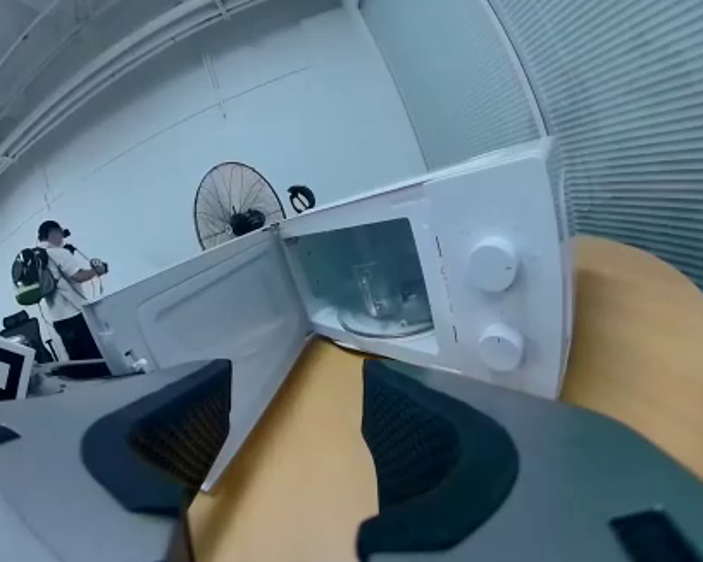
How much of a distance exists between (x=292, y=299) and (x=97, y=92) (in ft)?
8.70

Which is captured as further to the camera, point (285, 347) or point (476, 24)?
point (476, 24)

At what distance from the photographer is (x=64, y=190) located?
5.247ft

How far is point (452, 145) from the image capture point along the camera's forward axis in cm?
131.9

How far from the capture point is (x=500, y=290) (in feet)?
0.62

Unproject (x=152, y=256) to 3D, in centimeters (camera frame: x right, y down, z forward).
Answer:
(-180.1, -16.9, 193.4)

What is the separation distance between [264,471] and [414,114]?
1.93 m

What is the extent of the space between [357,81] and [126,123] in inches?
85.30

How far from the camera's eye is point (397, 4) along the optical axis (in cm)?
98.0

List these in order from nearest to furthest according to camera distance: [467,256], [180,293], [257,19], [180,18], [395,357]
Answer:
[467,256], [180,293], [395,357], [180,18], [257,19]

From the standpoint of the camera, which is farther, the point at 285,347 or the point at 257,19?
the point at 257,19

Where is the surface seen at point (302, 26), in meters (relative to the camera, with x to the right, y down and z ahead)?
(-0.306, -2.103, 1.517)

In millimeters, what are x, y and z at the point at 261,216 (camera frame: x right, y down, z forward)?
(-523, -372, 1416)

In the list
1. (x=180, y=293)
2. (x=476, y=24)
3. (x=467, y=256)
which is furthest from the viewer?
(x=476, y=24)

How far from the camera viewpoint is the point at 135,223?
1828mm

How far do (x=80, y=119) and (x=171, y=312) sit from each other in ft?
10.60

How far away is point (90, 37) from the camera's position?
91.9 centimetres

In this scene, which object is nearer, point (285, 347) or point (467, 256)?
point (467, 256)

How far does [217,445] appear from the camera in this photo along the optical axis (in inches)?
3.34

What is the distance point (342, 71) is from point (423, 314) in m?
2.09

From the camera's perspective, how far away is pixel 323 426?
33.1 centimetres

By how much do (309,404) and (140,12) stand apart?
10.013ft

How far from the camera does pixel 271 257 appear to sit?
17.96 inches
